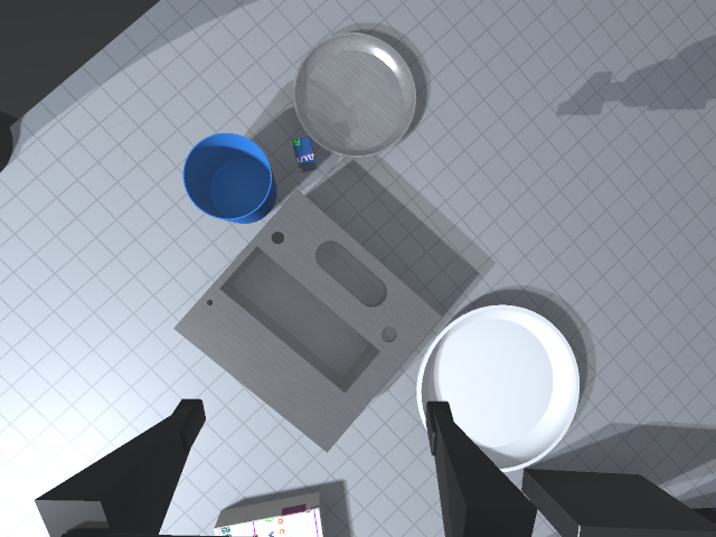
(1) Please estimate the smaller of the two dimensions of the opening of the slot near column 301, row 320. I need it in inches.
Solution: 2.2 in
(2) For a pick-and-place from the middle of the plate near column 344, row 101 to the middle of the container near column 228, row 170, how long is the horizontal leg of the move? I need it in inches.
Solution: 6.4 in
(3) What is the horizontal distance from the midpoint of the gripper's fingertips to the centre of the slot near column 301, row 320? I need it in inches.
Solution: 0.7 in
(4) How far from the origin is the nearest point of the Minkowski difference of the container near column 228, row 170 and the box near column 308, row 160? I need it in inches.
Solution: 1.1 in
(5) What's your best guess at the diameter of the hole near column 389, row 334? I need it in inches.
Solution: 0.6 in
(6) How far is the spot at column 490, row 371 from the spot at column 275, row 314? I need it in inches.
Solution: 10.4 in
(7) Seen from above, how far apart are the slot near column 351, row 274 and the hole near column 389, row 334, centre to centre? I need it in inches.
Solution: 2.8 in
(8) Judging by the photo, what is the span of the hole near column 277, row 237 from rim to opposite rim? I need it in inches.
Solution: 0.5 in
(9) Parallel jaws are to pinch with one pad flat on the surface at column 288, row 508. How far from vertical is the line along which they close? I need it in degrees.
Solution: 89°
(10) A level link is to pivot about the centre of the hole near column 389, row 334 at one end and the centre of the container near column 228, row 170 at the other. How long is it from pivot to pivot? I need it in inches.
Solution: 8.6 in
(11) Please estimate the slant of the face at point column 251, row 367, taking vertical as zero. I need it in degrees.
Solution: 90°
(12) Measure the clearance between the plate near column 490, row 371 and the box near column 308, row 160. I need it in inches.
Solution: 9.1 in
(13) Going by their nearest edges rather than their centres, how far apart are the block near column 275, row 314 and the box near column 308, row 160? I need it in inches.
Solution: 1.1 in
